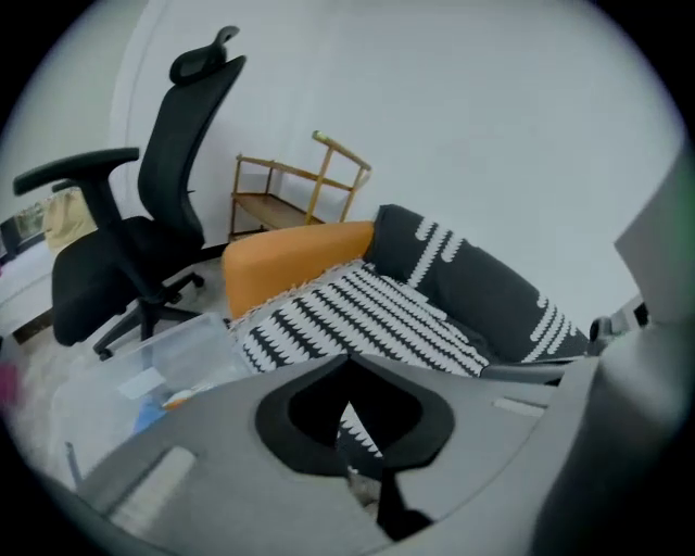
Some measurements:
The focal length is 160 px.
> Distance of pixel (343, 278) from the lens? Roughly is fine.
0.60 m
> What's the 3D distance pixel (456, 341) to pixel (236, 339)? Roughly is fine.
0.70 m
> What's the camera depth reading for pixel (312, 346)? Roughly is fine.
0.37 m
